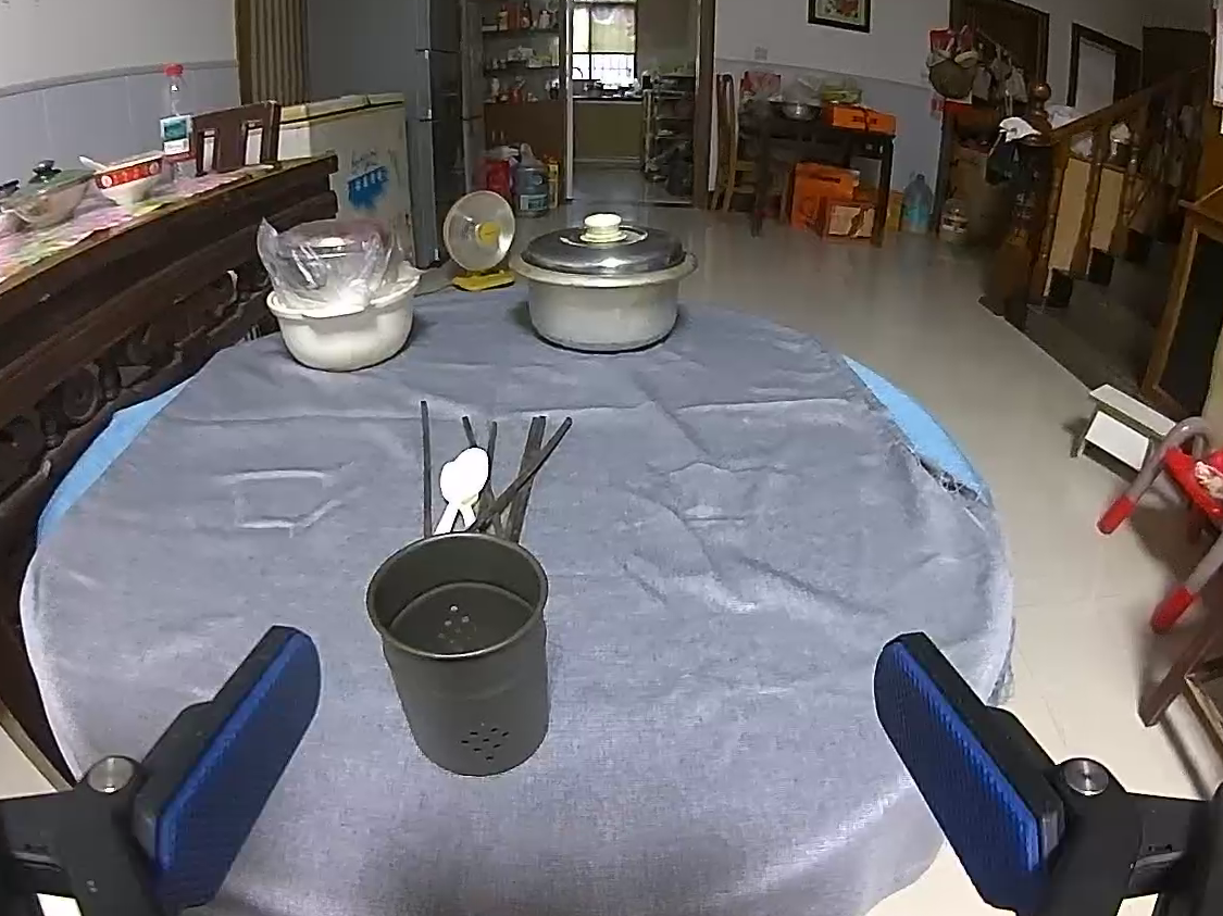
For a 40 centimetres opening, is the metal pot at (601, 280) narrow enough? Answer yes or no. yes
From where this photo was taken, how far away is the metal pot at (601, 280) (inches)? 27.7 inches
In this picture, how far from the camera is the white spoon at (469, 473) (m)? 0.525 metres
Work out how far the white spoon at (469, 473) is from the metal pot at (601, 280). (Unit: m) 0.287 metres
